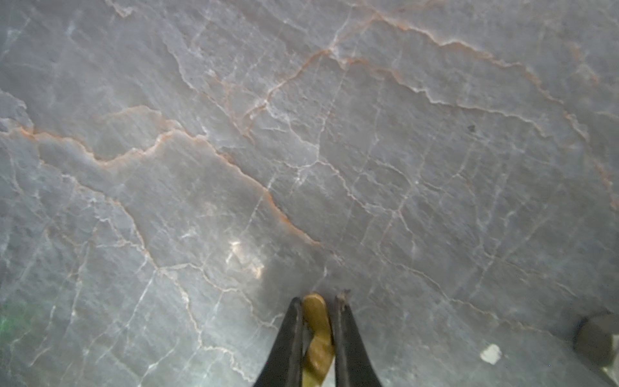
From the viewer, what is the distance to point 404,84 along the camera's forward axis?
0.304ft

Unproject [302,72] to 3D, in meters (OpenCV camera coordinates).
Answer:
(-0.006, -0.045, 0.093)

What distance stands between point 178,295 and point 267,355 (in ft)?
0.159

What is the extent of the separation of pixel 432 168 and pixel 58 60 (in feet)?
0.553

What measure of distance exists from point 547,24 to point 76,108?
20.4cm

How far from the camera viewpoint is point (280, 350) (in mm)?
66

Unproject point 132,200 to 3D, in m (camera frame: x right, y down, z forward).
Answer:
(-0.083, 0.006, 0.098)

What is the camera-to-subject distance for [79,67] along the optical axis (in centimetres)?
9.6

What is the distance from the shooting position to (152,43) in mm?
94

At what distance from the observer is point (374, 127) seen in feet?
0.308

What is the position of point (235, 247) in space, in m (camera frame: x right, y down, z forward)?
(-0.037, 0.026, 0.098)

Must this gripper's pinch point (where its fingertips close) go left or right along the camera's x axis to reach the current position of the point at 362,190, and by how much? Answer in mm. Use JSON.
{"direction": "right", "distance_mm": 21}

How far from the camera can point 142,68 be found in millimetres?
95

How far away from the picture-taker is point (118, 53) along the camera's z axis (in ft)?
0.311

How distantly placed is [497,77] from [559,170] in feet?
0.150

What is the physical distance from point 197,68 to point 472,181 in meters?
0.127

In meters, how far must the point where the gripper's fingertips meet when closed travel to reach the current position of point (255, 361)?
0.038

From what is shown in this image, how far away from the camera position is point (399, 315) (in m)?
0.099

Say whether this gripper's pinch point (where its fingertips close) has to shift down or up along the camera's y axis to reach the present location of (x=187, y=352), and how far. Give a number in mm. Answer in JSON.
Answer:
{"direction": "down", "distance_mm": 22}

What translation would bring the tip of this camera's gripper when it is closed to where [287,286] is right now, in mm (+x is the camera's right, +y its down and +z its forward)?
(-12, -8, 4)

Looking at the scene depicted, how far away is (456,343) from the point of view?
99 mm

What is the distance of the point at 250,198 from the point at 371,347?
83mm
